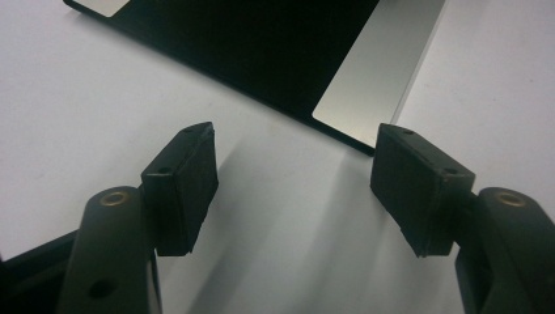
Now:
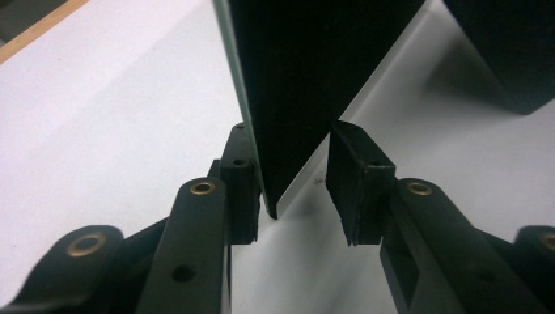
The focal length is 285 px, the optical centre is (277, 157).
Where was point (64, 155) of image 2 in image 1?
out of view
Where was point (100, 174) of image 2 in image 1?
out of view
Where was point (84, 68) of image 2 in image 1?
out of view
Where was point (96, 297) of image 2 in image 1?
on the gripper
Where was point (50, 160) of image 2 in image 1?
out of view
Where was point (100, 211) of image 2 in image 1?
out of view
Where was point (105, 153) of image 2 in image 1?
out of view
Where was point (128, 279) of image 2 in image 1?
on the gripper
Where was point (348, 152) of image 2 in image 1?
on the gripper
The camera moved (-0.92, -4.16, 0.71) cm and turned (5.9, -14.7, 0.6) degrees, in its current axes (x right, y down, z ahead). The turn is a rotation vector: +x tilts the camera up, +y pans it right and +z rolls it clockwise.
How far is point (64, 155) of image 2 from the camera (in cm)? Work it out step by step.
In image 1: out of view, so can't triangulate
Depth by eye ≈ 17.4 cm
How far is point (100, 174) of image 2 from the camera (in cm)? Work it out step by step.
In image 1: out of view, so can't triangulate
Depth by eye ≈ 16.0 cm
